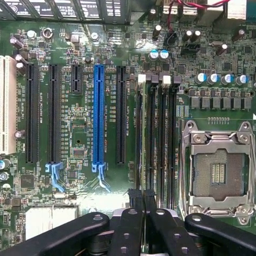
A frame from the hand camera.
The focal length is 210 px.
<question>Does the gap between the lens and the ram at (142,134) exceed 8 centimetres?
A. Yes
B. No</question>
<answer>A</answer>
